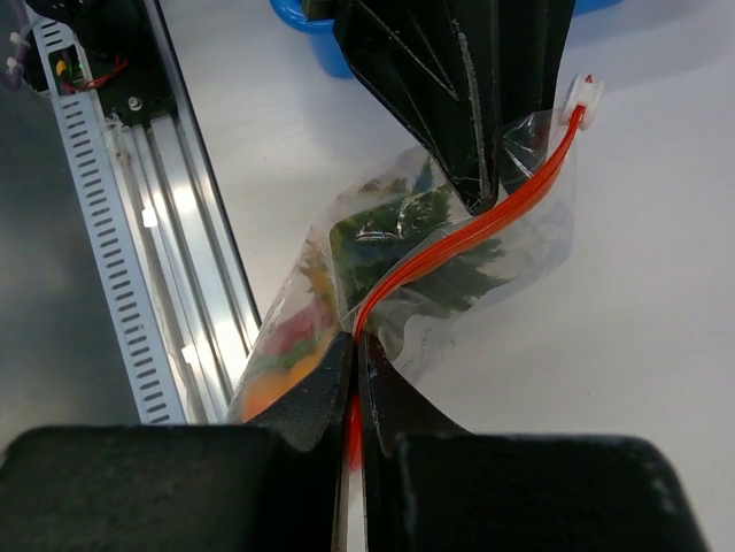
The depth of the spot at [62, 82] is 45.7 cm.
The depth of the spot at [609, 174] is 43.9 cm.
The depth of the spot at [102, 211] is 43.7 cm.
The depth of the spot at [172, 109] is 45.1 cm.
